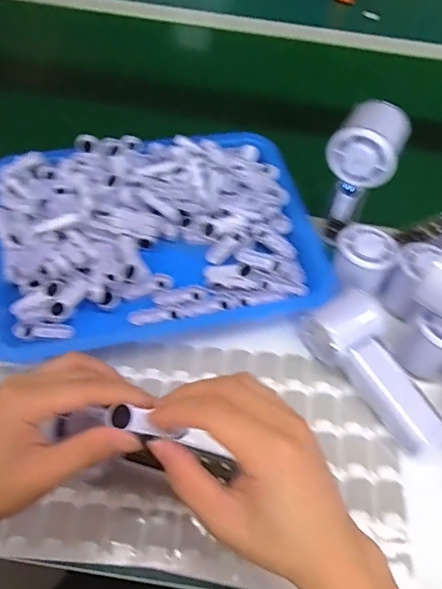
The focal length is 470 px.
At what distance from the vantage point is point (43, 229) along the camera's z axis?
479 mm

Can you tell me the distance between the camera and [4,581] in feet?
2.889

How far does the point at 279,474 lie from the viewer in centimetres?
23.6

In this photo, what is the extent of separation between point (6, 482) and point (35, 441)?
0.98 inches

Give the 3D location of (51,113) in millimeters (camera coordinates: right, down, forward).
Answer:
(-353, -379, 1008)

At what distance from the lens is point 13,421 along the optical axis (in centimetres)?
25.8

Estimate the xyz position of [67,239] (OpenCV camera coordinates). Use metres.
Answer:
(-0.154, -0.055, 0.481)

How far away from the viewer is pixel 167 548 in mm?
358

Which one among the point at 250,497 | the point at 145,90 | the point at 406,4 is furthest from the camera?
the point at 145,90

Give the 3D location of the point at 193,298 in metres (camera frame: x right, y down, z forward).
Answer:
(-0.028, 0.005, 0.479)

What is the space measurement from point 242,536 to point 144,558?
0.157 m

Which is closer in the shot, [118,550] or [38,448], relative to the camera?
[38,448]

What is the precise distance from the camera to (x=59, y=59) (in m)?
0.926

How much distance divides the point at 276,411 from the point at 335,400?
7.95 inches

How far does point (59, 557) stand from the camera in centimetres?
34.7

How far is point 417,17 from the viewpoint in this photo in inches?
35.25

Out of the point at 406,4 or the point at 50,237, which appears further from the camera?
the point at 406,4

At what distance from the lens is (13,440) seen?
0.837ft

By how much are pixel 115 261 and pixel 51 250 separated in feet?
0.208

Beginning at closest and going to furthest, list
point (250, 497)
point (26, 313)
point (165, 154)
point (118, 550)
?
point (250, 497) < point (118, 550) < point (26, 313) < point (165, 154)

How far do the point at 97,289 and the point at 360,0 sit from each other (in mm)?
765

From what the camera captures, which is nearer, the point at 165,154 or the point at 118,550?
the point at 118,550

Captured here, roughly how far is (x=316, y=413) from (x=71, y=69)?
869 mm
